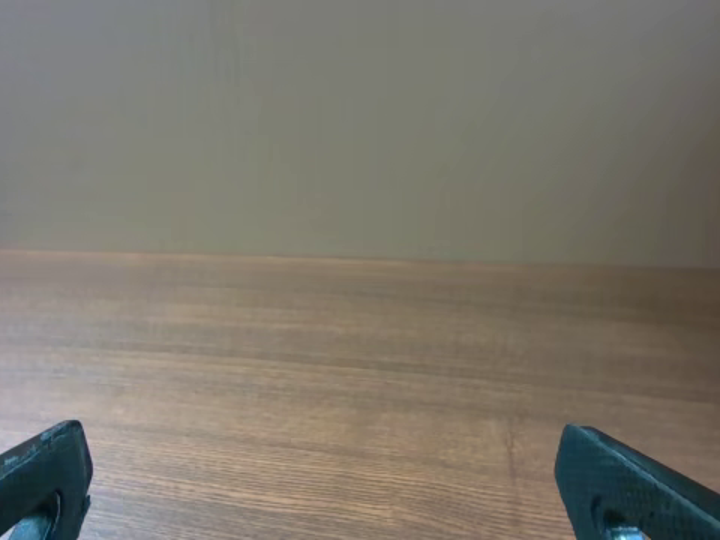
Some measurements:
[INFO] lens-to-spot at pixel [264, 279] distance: 58.9 centimetres
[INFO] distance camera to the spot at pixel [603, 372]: 42.0 centimetres
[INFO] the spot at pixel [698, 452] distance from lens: 34.2 centimetres
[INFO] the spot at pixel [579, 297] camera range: 53.9 centimetres
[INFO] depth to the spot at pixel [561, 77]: 51.5 centimetres
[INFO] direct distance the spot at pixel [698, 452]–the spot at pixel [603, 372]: 9.0 centimetres
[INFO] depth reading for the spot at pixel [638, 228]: 58.6 centimetres
